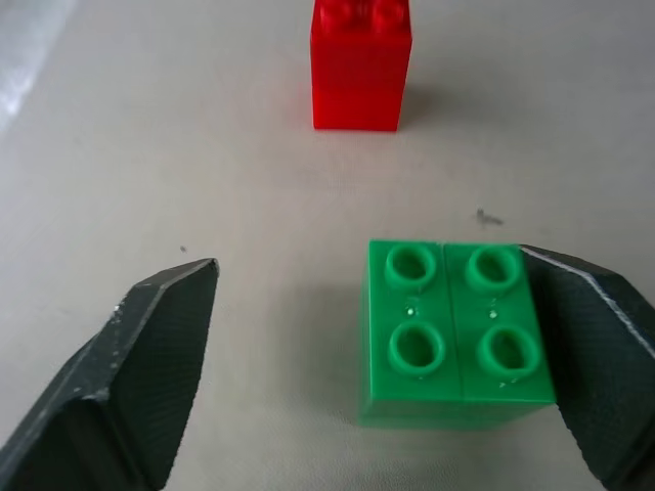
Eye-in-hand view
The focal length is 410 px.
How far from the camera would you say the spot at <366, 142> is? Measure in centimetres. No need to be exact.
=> 15
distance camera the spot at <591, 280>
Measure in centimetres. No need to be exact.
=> 7
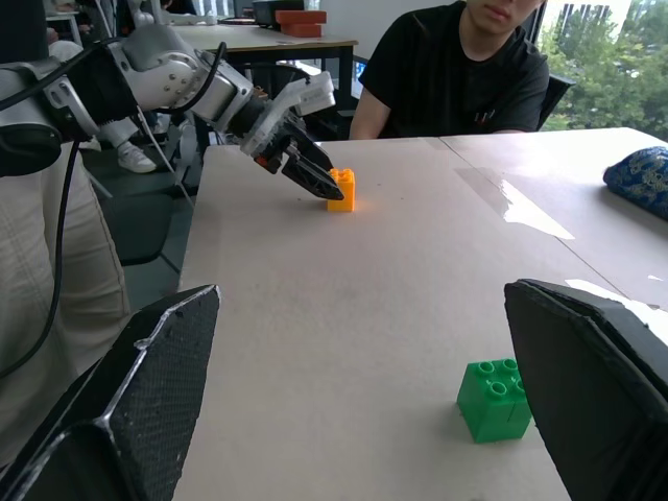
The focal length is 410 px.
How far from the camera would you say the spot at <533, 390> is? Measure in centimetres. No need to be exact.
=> 9
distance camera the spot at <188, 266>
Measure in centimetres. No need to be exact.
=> 39
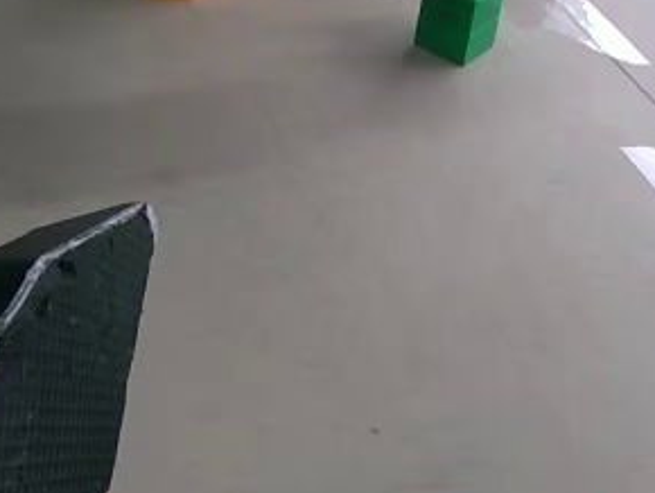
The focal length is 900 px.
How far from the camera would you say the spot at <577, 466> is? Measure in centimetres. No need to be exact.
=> 27
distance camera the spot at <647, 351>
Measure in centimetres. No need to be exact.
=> 31
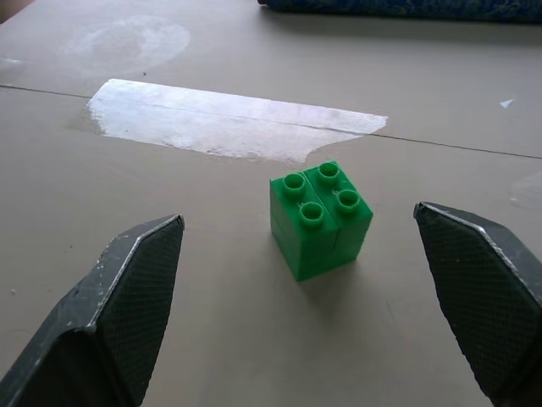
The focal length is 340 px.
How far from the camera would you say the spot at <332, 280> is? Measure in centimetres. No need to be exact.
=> 15
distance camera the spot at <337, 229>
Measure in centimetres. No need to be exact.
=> 12
